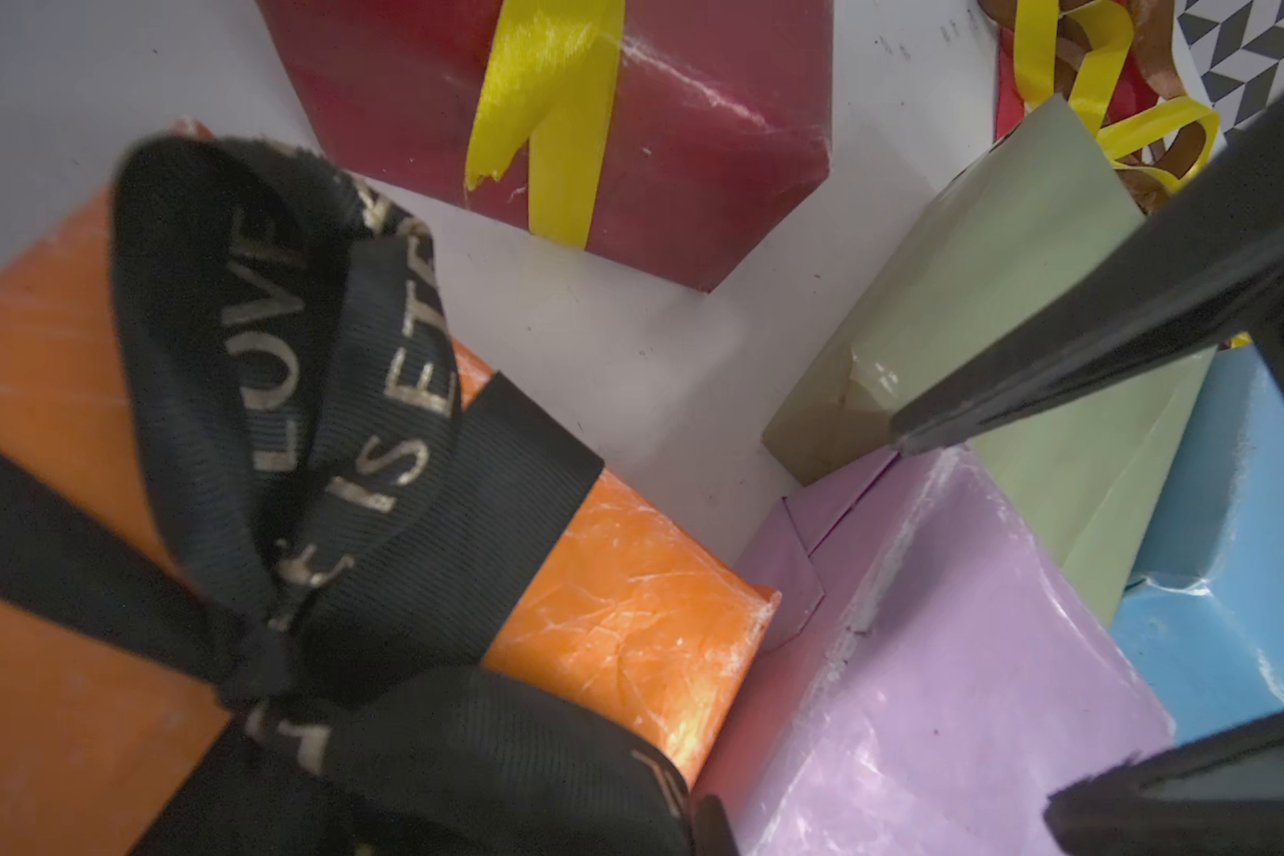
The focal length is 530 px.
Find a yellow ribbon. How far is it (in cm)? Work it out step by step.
Position in the image: (557, 123)
Opposite edges: (479, 101), (609, 125)
Apparent size = √((609 - 479)² + (125 - 101)²) = 132 px
Real size ≈ 3.3 cm
Depth = focal length · real size / apparent size = 530 · 3.3 / 132 = 13.2 cm
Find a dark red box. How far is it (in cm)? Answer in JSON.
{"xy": [680, 123], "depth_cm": 13.6}
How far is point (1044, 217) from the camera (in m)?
0.206
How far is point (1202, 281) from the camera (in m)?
0.068
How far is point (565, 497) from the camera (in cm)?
10.4
